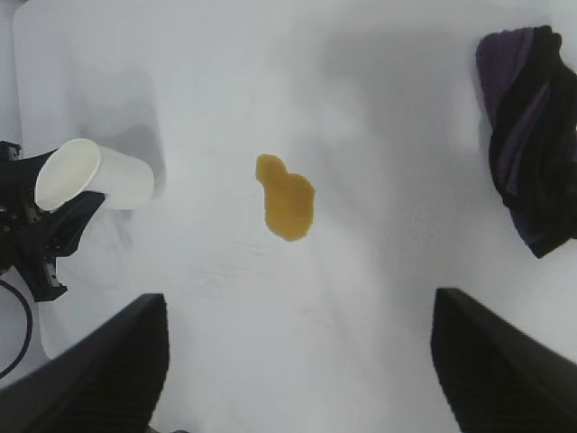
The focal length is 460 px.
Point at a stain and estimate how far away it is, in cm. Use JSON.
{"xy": [289, 194], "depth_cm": 37.3}
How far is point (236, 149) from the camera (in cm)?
40.8
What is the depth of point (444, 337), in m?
0.113
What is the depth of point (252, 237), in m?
0.402
